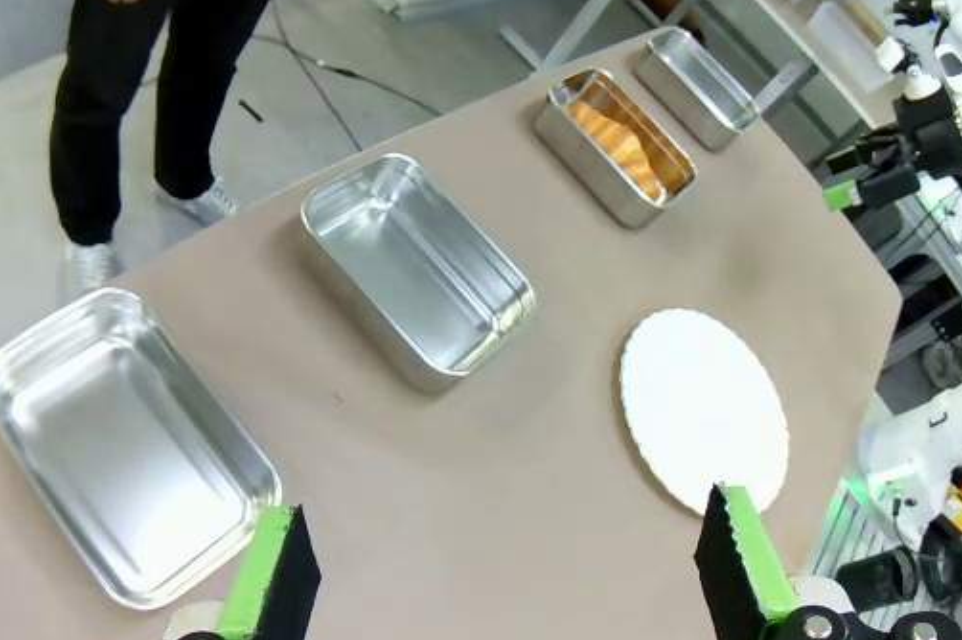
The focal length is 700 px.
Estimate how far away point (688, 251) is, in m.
0.806
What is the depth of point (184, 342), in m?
0.479
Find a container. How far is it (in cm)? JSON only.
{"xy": [401, 257], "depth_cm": 60.0}
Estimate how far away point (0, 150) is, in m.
1.301
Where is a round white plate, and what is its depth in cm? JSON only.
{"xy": [704, 407], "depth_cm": 68.7}
